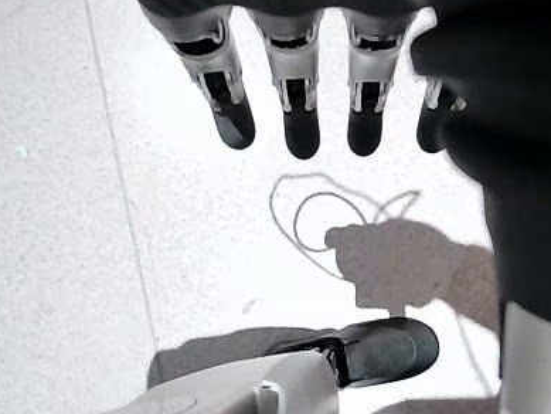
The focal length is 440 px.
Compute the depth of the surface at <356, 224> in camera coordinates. 50.6 cm.
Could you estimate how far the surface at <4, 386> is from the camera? 51.1 cm.
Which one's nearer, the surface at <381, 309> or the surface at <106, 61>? The surface at <381, 309>.
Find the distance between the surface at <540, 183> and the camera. 6.2 cm.
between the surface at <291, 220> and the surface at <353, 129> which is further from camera The surface at <291, 220>.
